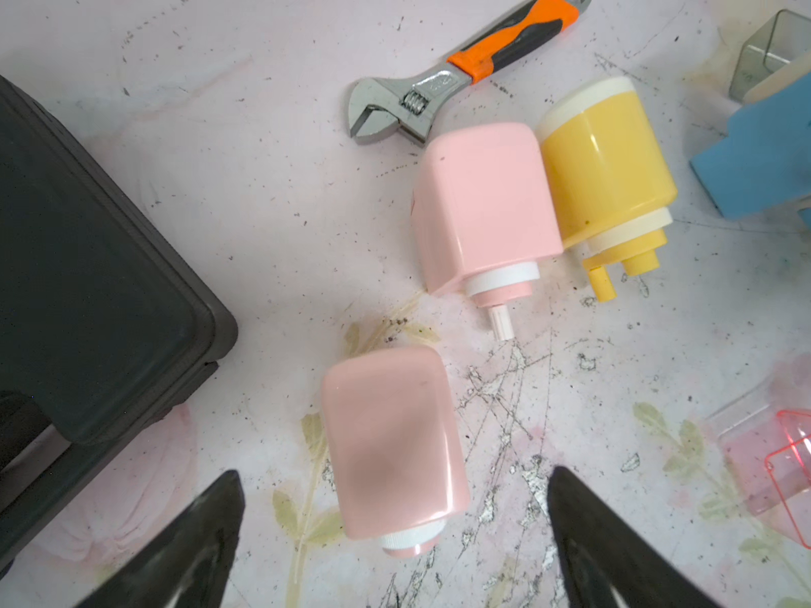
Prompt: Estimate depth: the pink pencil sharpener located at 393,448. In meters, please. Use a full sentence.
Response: The z-distance from the camera to the pink pencil sharpener located at 393,448 is 0.134 m.

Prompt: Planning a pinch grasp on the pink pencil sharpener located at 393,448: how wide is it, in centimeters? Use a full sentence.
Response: Side to side, the width of the pink pencil sharpener located at 393,448 is about 5.2 cm.

